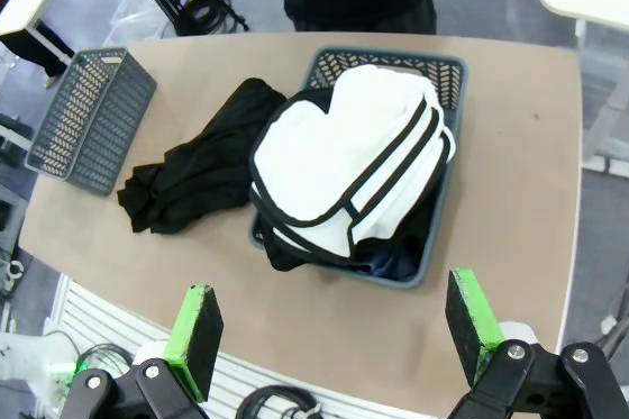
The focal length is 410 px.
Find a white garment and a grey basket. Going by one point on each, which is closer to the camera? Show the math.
White garment: at (365, 156), depth ≈ 39.8 cm
Grey basket: at (63, 145), depth ≈ 80.0 cm
Comparison: 39.8 < 80.0
Closer: white garment
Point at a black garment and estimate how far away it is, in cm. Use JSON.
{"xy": [202, 178], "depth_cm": 63.3}
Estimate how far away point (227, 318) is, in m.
0.60
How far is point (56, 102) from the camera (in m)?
0.76
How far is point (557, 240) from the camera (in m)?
0.51
